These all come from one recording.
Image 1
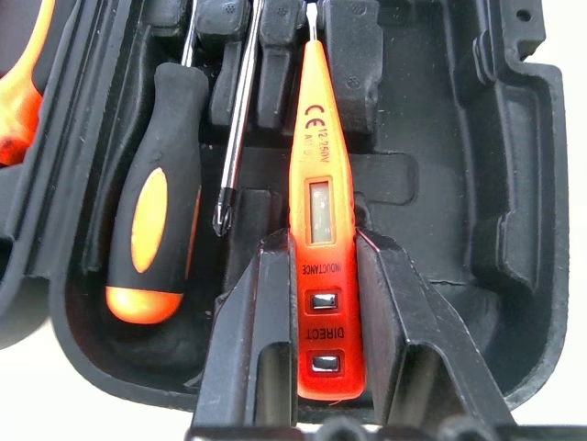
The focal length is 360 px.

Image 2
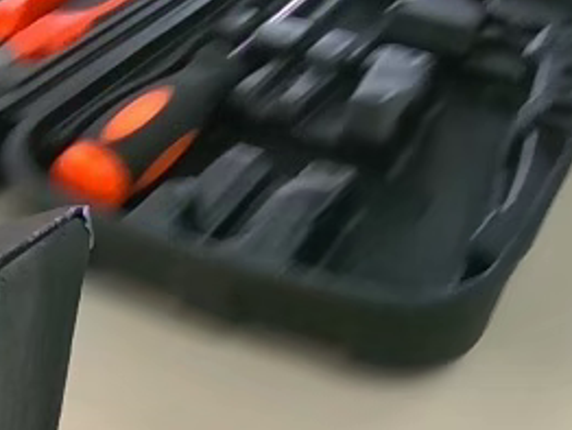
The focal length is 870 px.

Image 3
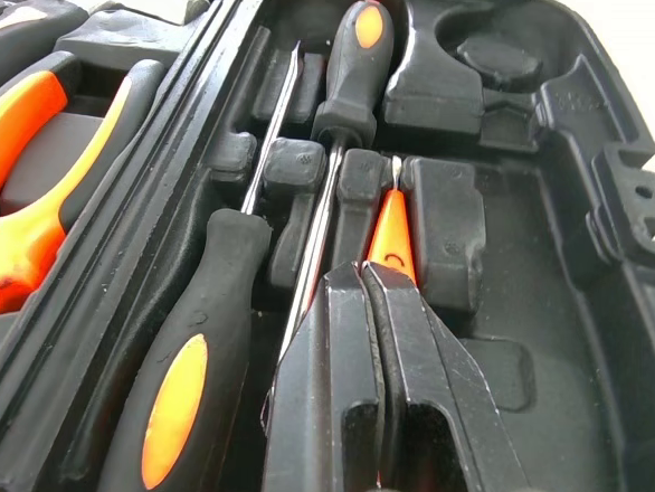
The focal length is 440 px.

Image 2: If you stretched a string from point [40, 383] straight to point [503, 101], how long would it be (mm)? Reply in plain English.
Roughly 244 mm in a straight line.
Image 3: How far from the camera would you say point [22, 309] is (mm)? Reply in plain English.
Depth: 96 mm.
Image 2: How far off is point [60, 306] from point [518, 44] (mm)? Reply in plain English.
Around 256 mm, point to point.
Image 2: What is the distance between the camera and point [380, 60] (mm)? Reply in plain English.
I'd say 288 mm.
